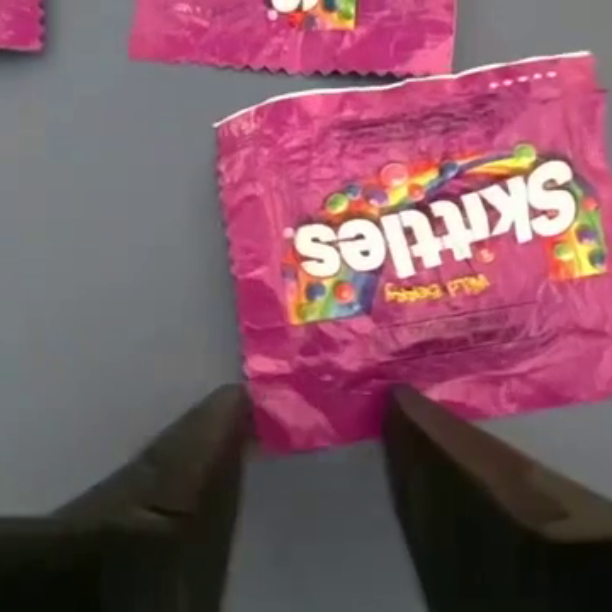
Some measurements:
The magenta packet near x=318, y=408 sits 0.3 centimeters from the gripper's fingertips.
